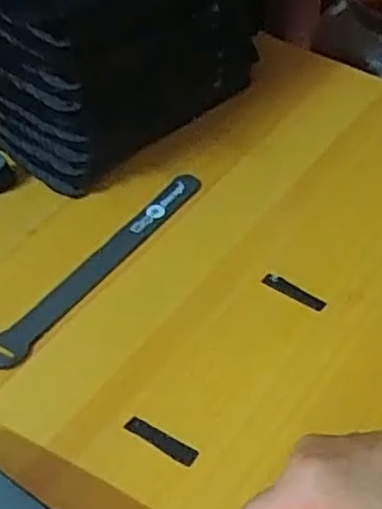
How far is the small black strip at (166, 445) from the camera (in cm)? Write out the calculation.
Edges: (125, 422), (195, 461)
True size ≈ 4.4 cm
Size in the image = √((195 - 125)² + (461 - 422)²) = 80 px
Focal length ≈ 670 px
Depth = focal length · true size / size in the image = 670 · 4.4 / 80 = 36.9 cm
